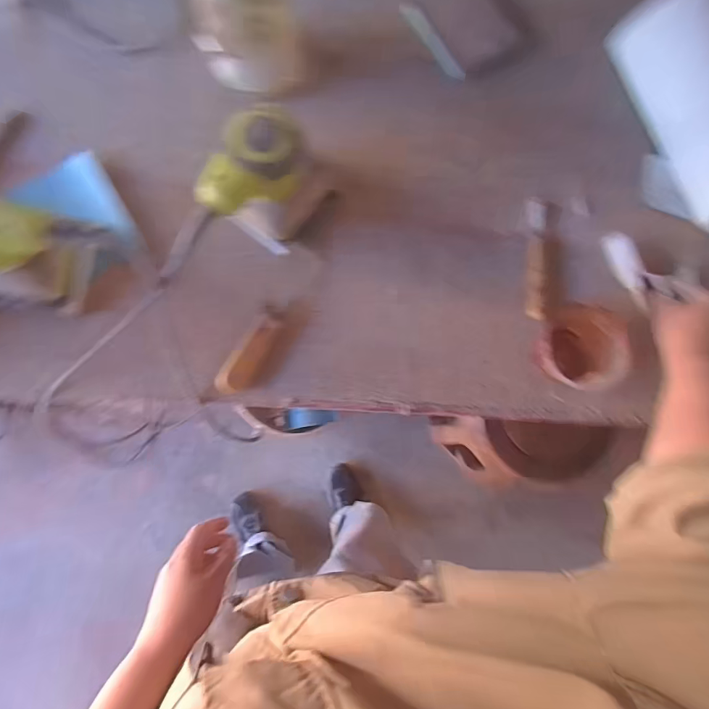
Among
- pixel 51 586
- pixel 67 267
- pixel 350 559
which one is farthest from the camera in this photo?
pixel 51 586

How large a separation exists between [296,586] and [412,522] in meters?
0.992

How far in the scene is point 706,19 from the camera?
18.09 inches

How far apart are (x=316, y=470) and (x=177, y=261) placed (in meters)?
0.915

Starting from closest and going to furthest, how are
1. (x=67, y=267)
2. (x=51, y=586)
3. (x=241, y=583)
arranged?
(x=67, y=267)
(x=241, y=583)
(x=51, y=586)

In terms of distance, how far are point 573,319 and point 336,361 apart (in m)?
0.284

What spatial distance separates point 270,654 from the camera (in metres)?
0.300

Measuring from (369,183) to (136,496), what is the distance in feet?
3.603

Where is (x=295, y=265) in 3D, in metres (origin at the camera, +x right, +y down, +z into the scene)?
(-0.069, -0.103, 0.486)

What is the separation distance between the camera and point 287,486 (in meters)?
1.226

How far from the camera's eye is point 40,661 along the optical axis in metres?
1.091

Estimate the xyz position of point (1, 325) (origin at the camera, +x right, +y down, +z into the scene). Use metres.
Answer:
(-0.406, -0.033, 0.481)

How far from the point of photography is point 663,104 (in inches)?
20.14

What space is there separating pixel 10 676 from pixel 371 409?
4.348ft

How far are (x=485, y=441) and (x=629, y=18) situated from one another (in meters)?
0.683

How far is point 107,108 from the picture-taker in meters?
0.525

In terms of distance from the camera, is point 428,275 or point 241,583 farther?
point 241,583

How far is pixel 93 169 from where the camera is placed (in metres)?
0.491

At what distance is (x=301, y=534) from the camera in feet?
4.019

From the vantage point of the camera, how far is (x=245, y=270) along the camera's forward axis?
0.509 metres

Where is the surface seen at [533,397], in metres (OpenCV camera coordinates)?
(0.210, 0.051, 0.490)

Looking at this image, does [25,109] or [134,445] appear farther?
[134,445]
